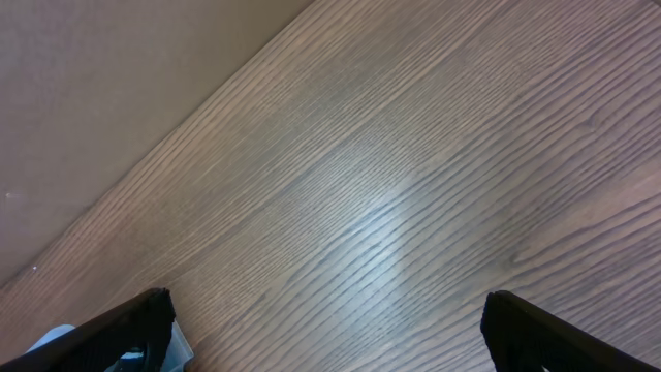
Of the spot at (574, 273) and the spot at (395, 36), the shallower in depth is the spot at (574, 273).
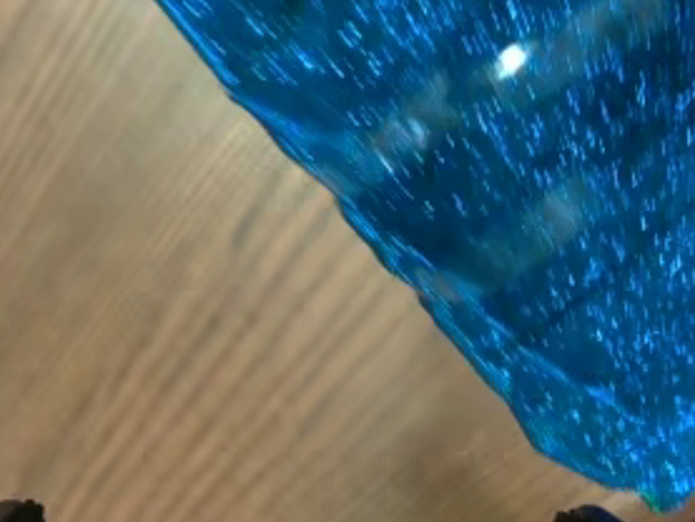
Of the spot at (204, 56) and the spot at (312, 244), the shallower in depth is the spot at (204, 56).
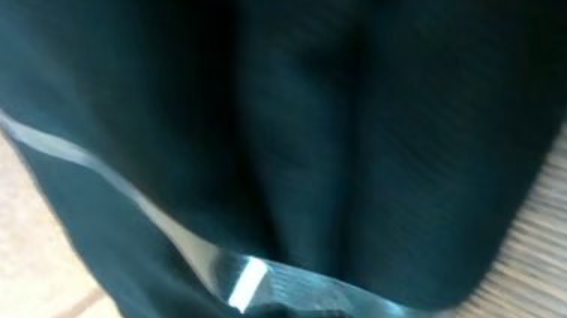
Of the spot at (516, 21) and the spot at (498, 300), the shallower in depth is the spot at (516, 21).
